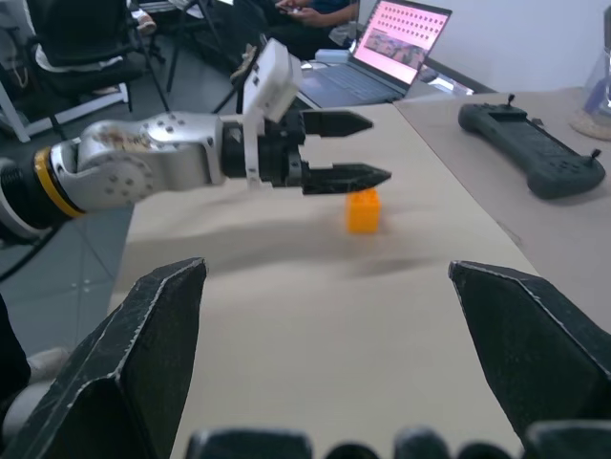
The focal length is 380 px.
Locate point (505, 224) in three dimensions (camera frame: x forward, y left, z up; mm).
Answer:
(408, -220, 7)

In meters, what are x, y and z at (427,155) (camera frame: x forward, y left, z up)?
(0.519, -0.171, 0.103)

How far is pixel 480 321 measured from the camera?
0.089m

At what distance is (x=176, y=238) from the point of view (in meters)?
0.384

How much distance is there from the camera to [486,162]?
50.6cm

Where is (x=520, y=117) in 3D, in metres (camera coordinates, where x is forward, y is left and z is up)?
(0.555, -0.322, 0.167)

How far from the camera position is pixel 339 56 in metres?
1.235

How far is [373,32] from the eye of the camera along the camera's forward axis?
117.6 centimetres

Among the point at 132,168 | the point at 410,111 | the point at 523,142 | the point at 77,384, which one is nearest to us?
the point at 77,384

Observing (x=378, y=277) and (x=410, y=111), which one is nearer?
(x=378, y=277)

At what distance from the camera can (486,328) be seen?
86mm

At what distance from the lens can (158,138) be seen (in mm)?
304

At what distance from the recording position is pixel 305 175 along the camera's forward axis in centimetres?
31.6

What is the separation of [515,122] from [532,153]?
10.6cm

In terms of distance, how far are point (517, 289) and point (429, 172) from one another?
0.436 metres

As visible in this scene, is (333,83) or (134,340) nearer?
(134,340)

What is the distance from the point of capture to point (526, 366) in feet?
0.236

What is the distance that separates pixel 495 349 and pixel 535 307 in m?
0.017

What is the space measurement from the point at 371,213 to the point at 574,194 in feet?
0.852

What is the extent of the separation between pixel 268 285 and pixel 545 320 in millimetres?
284

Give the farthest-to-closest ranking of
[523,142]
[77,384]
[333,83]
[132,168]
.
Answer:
[333,83] → [523,142] → [132,168] → [77,384]

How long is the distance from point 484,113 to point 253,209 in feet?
1.212
